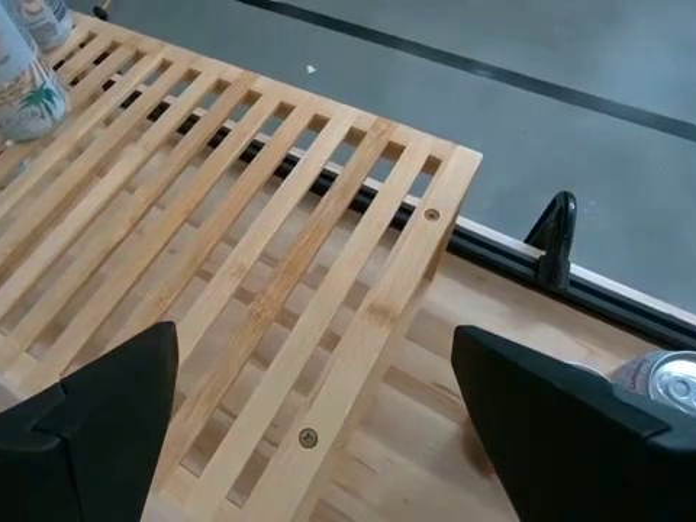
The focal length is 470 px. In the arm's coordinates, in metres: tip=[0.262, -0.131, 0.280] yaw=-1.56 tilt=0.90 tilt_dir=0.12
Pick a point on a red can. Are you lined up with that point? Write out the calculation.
Red can: at (677, 384)
Going straight down, the gripper lands at: (343, 440)
Error right in the image ≈ 0.185 m
Error up in the image ≈ 0.032 m
Image right, in the arm's axes = (cos(yaw), sin(yaw)) = (cos(-1.56), sin(-1.56)) = (0.011, -1.000)
Image up, in the arm's axes = (-sin(yaw), cos(yaw)) = (1.000, 0.011)
Move = error right × image right + error up × image up = 0.185 × (0.011, -1.000) + 0.032 × (1.000, 0.011) = (0.034, -0.185) m
New position = tip + move = (0.262, -0.131) + (0.034, -0.185) = (0.296, -0.316) m
Distance to move = √(0.034² + (-0.185)²) = 0.188 m
Lined up (within 0.02 m)? 0.188 ≥ 0.02, so no
